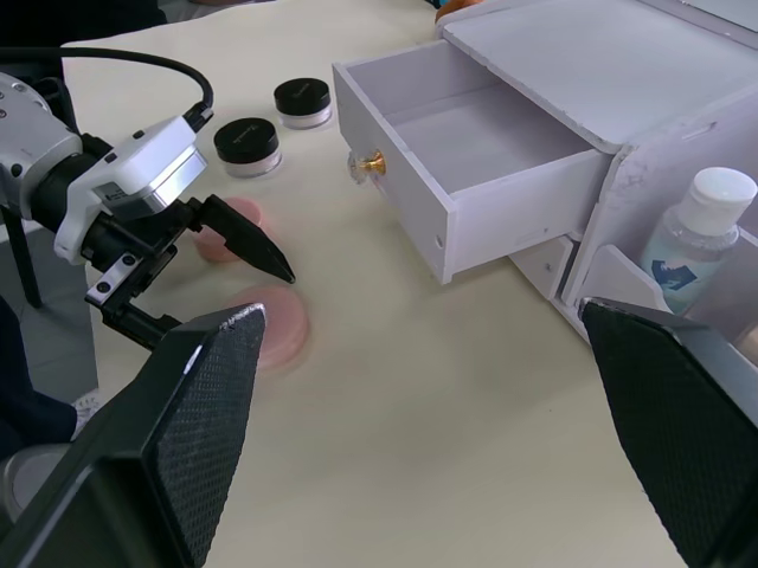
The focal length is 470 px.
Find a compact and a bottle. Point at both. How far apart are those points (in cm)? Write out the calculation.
Compact: pixel (245, 142), depth ≈ 38.7 cm
Bottle: pixel (695, 236), depth ≈ 19.3 cm
Gap across the image ≈ 26.4 cm
Depth gap = 38.7 - 19.3 = 19.4 cm
Distance = √(gap across the image² + depth gap²) = √(26.4² + 19.4²) = 32.8 cm
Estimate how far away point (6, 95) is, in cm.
23.8
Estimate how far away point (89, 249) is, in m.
0.241
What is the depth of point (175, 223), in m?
0.263
